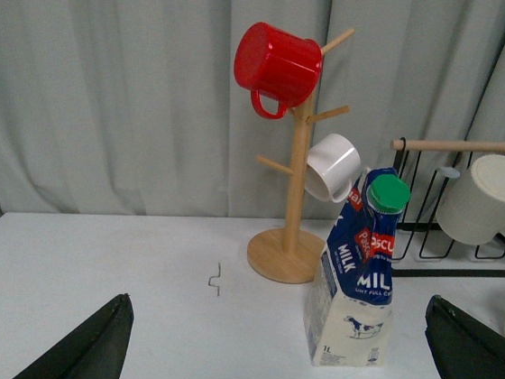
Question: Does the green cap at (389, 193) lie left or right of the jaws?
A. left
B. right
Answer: B.

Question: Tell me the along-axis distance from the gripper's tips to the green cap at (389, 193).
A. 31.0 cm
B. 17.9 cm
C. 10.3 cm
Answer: B.

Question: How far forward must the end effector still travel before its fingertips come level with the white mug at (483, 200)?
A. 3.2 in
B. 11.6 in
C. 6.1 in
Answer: B.

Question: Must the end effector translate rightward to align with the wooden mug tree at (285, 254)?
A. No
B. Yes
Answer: B.

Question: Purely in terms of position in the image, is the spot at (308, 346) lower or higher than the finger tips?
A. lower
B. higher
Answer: A.

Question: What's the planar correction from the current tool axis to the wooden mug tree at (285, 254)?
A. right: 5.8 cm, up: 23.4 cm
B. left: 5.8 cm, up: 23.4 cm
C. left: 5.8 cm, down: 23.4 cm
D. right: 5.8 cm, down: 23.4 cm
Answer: D.

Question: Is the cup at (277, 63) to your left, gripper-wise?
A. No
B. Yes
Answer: A.

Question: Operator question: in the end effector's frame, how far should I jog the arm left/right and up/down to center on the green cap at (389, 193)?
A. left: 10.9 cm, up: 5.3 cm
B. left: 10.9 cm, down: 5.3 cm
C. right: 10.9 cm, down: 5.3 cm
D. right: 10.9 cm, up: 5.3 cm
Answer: C.

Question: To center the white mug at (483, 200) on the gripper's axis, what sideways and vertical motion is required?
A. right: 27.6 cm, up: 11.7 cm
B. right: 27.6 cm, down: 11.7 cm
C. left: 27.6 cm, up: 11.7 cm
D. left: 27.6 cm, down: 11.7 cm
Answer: B.

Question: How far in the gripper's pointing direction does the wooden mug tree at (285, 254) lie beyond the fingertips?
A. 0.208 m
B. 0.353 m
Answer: B.

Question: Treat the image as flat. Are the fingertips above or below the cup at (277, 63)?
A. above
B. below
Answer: B.

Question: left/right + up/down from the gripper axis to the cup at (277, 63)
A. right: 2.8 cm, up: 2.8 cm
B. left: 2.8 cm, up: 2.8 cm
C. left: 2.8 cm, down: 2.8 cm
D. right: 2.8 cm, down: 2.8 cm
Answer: A.

